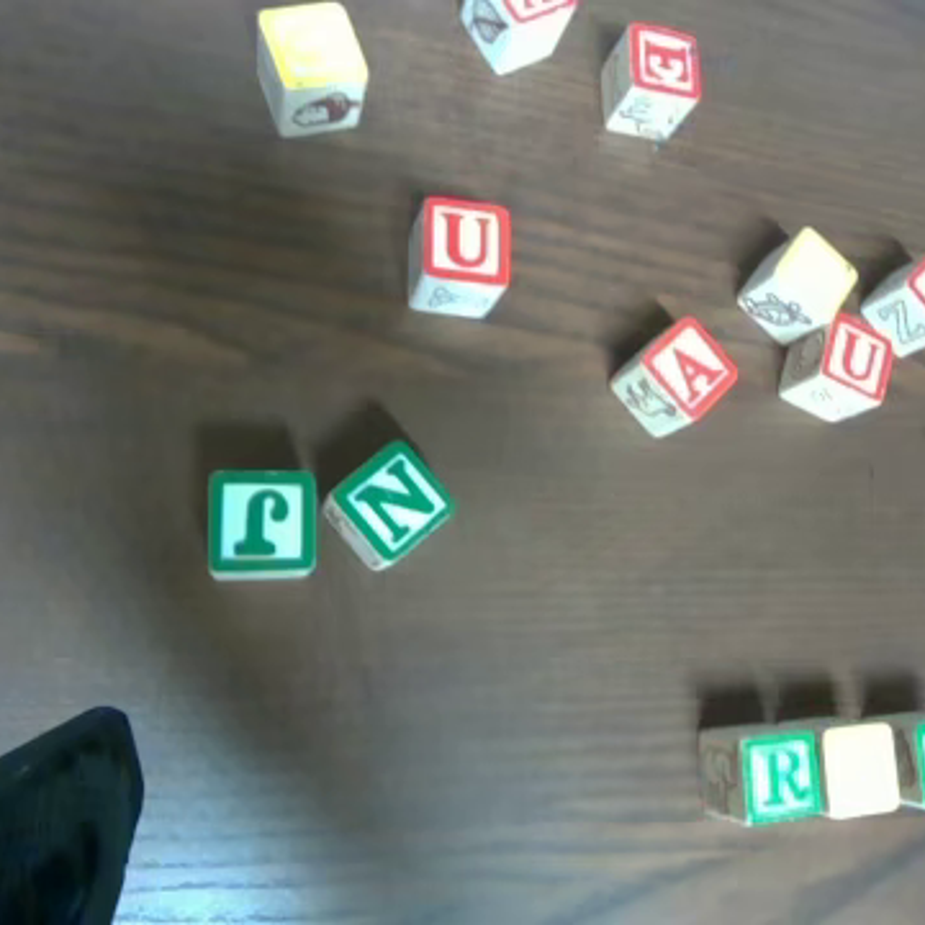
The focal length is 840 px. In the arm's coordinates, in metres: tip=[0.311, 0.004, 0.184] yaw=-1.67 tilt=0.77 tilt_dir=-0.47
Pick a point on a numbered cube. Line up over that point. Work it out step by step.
Numbered cube: pixel (260, 502)
Spot straight below the gripper: (341, 704)
Error right in the image ≈ -0.031 m
Error up in the image ≈ 0.059 m
Image right, in the arm's axes = (cos(yaw), sin(yaw)) = (cos(-1.67), sin(-1.67)) = (-0.099, -0.995)
Image up, in the arm's axes = (-sin(yaw), cos(yaw)) = (0.995, -0.099)
Move = error right · image right + error up · image up = -0.031 · (-0.099, -0.995) + 0.059 · (0.995, -0.099) = (0.062, 0.025) m
Goal = tip + move = (0.311, 0.004) + (0.062, 0.025) = (0.373, 0.029) m
Length of the move = √(0.062² + 0.025²) = 0.067 m
Lined up before the move (within 0.02 m)? 0.067 ≥ 0.02, so no
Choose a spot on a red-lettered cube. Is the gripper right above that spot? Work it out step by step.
Red-lettered cube: pixel (461, 229)
Spot straight below the gripper: (341, 704)
Error right in the image ≈ 0.027 m
Error up in the image ≈ 0.157 m
Image right, in the arm's axes = (cos(yaw), sin(yaw)) = (cos(-1.67), sin(-1.67)) = (-0.099, -0.995)
Image up, in the arm's axes = (-sin(yaw), cos(yaw)) = (0.995, -0.099)
Move = error right · image right + error up · image up = 0.027 · (-0.099, -0.995) + 0.157 · (0.995, -0.099) = (0.154, -0.042) m
Goal = tip + move = (0.311, 0.004) + (0.154, -0.042) = (0.465, -0.038) m
Length of the move = √(0.154² + (-0.042)²) = 0.160 m
Lined up (within 0.02 m)? 0.160 ≥ 0.02, so no
